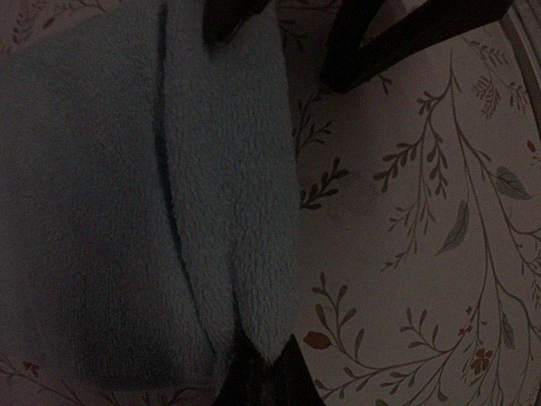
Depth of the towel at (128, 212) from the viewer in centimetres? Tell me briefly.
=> The depth is 9.9 cm.
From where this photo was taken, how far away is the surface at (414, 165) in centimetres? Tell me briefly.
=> About 11.2 cm.
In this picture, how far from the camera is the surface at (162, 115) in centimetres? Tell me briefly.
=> About 9.9 cm.
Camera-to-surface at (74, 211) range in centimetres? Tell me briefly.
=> Roughly 9.9 cm from the viewpoint.
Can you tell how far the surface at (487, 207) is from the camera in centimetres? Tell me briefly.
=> Approximately 11.1 cm.
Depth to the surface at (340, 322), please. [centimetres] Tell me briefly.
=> Approximately 10.7 cm.
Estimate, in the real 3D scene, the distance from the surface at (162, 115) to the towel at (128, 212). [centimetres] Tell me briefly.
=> 3.8 cm
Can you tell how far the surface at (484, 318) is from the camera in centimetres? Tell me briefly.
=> Roughly 10.8 cm.
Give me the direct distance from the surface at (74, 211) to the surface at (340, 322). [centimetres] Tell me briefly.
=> It's about 11.7 cm.
